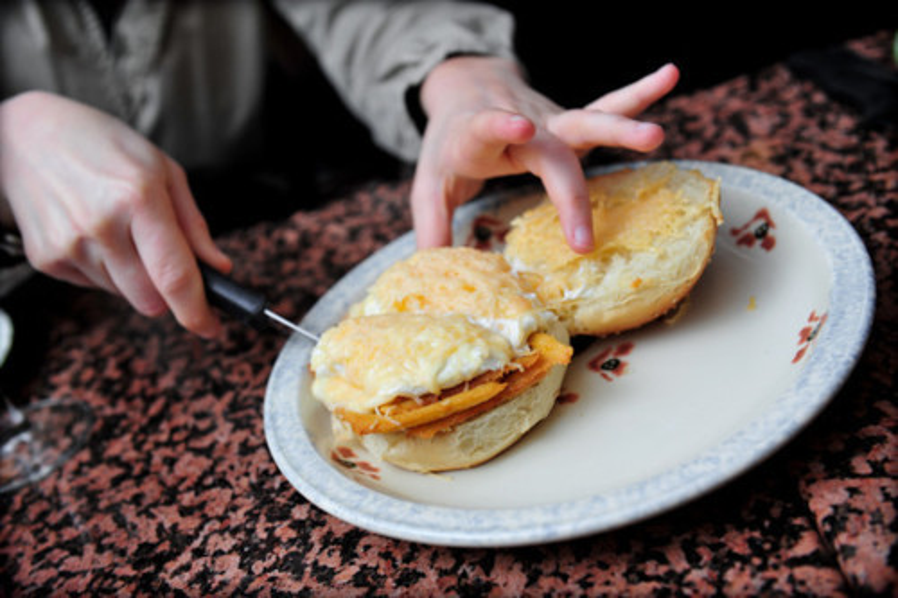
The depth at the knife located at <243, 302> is 45 cm.
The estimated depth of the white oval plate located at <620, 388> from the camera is 40 cm.
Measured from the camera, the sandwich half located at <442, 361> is 36 cm away.
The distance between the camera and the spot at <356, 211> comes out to 61 cm.
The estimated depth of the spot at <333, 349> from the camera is 39 cm.
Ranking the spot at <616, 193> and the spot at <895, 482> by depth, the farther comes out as the spot at <616, 193>.
